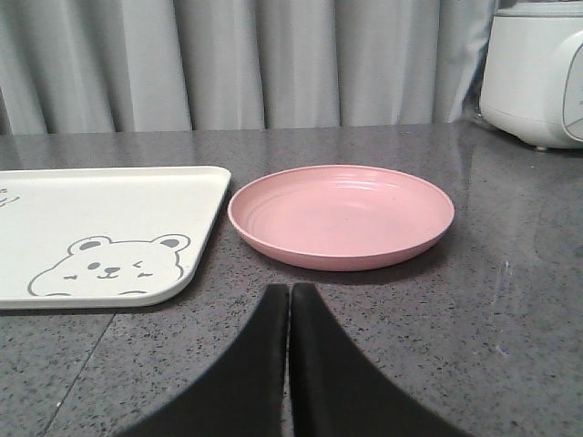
In this image, the depth of the tray at <100, 232> is roughly 42 cm.
The camera sees the white appliance at <537, 73> at a depth of 56 cm.
The plate at <342, 214> appears at a camera distance of 44 cm.
The z-distance from the camera to the spot at <564, 399> is 24 cm.
The estimated depth of the spot at <268, 171> from the camera is 57 cm.
Between the spot at <292, 276> and the spot at <34, 89>, the object deeper in the scene is the spot at <34, 89>.
From the viewpoint of this photo, the spot at <574, 50> is 52 cm away.
Depth comparison of the spot at <148, 329> and the spot at <260, 188>: the farther is the spot at <260, 188>.
